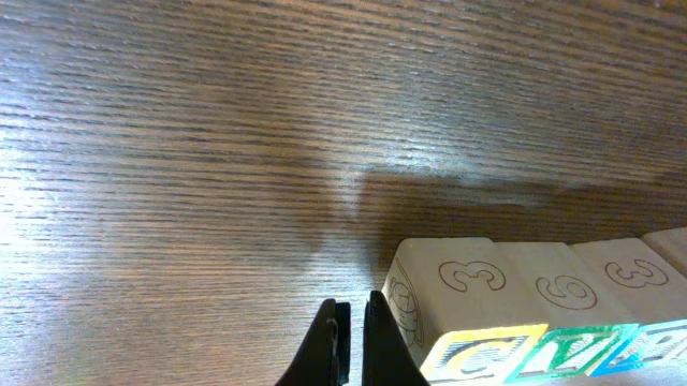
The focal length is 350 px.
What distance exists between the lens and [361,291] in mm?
113

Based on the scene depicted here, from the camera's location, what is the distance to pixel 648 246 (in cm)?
12.0

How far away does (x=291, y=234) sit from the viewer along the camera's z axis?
0.303 ft

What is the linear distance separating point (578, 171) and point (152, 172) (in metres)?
0.109

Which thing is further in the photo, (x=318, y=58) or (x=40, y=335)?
(x=40, y=335)

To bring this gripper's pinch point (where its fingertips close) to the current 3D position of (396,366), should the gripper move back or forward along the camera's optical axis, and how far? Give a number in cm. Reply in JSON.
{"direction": "back", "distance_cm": 3.6}

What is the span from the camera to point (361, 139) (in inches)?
3.10

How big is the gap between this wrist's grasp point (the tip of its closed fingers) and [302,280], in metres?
0.017

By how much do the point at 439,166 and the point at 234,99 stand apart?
0.166 feet

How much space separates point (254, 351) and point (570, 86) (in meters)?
0.124

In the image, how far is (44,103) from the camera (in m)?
0.063

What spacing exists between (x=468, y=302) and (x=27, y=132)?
0.101 meters

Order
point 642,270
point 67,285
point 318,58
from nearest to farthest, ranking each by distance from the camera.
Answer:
point 318,58 → point 67,285 → point 642,270

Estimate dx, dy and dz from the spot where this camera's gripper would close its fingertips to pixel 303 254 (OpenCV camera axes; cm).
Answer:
(-1.1, -1.7, 0.2)

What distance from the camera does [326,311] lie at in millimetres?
82

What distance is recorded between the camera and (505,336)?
0.274ft

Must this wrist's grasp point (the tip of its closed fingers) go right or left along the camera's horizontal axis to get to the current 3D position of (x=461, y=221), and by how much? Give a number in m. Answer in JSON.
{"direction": "right", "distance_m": 0.035}

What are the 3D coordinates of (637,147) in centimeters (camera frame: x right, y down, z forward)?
(8.1, -1.3, 9.5)

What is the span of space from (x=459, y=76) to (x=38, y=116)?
0.082 m

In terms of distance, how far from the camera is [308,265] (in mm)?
101

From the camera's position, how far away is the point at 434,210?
0.316 ft

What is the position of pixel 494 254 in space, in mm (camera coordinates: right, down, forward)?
(43, 17, 100)

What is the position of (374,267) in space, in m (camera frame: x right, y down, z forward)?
(0.009, 0.022, 0.106)

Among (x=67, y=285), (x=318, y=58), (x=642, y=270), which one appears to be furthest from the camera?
(x=642, y=270)

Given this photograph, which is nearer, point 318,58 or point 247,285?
point 318,58

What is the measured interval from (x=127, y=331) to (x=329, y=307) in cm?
6.7
